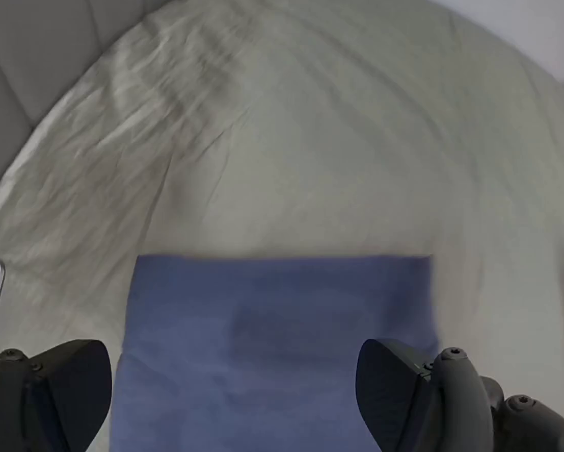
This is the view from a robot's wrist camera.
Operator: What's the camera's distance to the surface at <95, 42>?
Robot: Around 0.306 metres.
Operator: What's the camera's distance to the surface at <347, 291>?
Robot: Around 0.238 metres.
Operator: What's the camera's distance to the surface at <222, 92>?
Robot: Around 0.311 metres.
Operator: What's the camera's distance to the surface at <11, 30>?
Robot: Around 0.160 metres.
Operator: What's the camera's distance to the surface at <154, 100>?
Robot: Around 0.291 metres.
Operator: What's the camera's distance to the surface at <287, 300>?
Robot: Around 0.226 metres.
